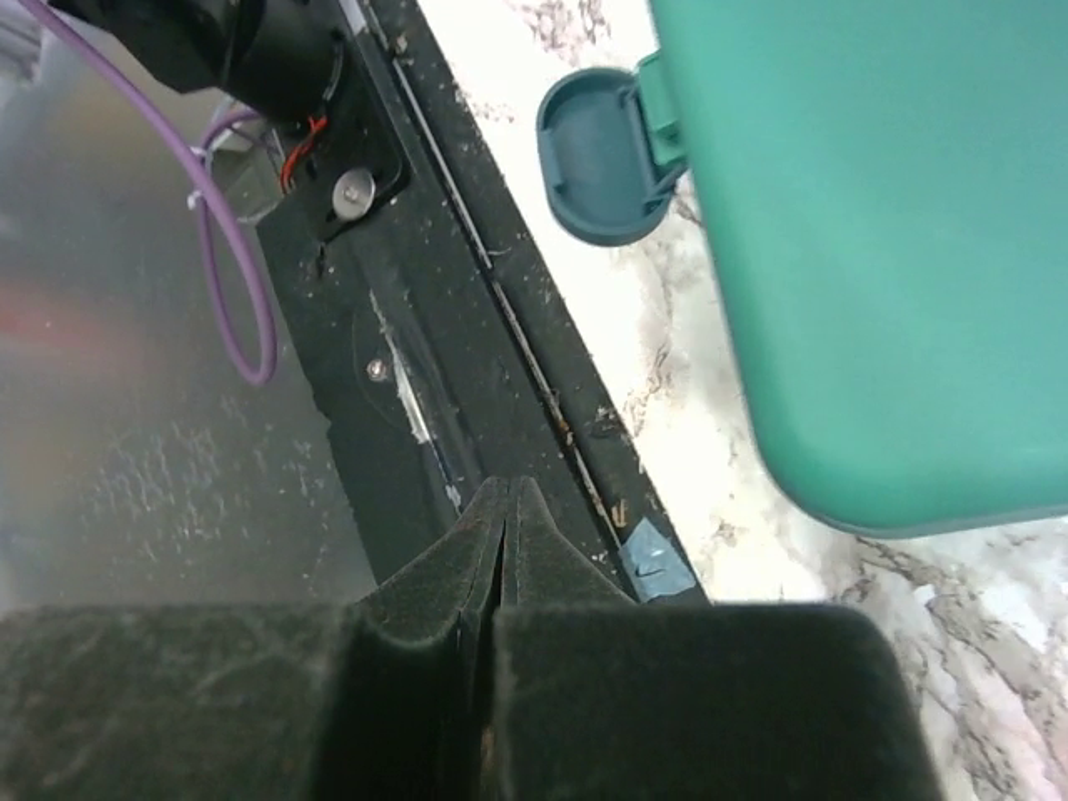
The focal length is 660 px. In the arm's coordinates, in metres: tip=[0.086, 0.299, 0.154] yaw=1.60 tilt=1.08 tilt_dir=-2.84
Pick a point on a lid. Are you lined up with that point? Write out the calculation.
Lid: at (606, 187)
Where the gripper would land if lowered straight down: (677, 493)
Gap right in the picture ≈ 0.015 m (as if seen from straight overhead; perspective puts the point's pixel left of the landing spot)
Gap up in the picture ≈ 0.081 m
Picture right, in the arm's axes = (cos(yaw), sin(yaw)) = (cos(1.60), sin(1.60)) = (-0.029, 1.000)
Picture up, in the arm's axes = (-sin(yaw), cos(yaw)) = (-1.000, -0.029)
Move = gap right × picture right + gap up × picture up = 0.015 × (-0.029, 1.000) + 0.081 × (-1.000, -0.029) = (-0.081, 0.013) m
Target = tip + move = (0.086, 0.299) + (-0.081, 0.013) = (0.005, 0.312) m
Length of the move = √((-0.081)² + 0.013²) = 0.082 m
Lined up (within 0.02 m)? 0.082 ≥ 0.02, so no
